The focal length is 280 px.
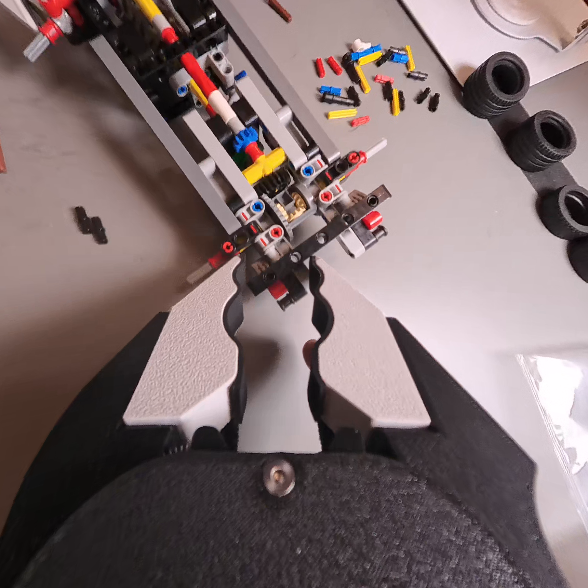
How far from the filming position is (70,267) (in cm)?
14.9

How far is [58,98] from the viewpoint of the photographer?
0.163 meters

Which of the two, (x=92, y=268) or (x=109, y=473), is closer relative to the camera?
(x=109, y=473)

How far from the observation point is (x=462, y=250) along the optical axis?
21.2cm

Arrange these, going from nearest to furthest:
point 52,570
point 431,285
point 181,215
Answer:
point 52,570
point 181,215
point 431,285

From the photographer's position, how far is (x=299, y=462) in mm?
53

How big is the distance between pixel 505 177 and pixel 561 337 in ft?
0.436

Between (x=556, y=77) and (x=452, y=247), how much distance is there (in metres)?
0.235

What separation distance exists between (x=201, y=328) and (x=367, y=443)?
0.184ft

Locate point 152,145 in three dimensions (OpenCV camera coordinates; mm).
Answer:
(-93, -97, 172)

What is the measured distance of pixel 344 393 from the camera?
2.75 inches

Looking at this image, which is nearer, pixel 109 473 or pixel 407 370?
pixel 109 473

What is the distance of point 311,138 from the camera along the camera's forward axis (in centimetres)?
14.1

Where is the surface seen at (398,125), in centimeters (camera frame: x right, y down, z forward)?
(8.3, -13.5, 22.1)

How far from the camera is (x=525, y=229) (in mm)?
230

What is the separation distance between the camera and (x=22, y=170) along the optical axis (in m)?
0.151

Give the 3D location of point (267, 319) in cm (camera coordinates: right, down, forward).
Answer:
(-1.7, 1.6, 17.0)

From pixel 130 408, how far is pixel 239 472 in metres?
0.032

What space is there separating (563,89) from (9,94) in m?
0.460

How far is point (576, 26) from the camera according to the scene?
290 millimetres

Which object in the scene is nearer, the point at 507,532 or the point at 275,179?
the point at 507,532

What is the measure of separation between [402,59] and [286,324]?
0.244 meters

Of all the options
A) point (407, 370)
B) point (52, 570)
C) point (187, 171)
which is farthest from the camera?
point (187, 171)
